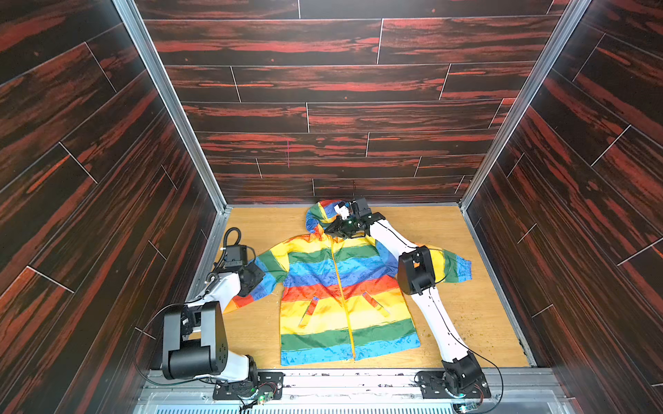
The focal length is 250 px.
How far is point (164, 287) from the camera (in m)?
0.87
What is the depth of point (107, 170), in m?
0.63
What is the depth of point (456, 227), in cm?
113.2
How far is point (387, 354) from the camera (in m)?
0.81
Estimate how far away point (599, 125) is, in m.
0.62
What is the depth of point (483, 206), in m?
1.11
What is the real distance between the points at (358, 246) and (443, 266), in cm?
34.7
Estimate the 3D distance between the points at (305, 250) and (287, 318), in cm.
28.2
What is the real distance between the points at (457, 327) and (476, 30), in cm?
90.7
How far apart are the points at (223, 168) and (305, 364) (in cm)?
82.8
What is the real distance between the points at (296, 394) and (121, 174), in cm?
78.0
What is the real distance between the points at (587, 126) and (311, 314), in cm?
94.9
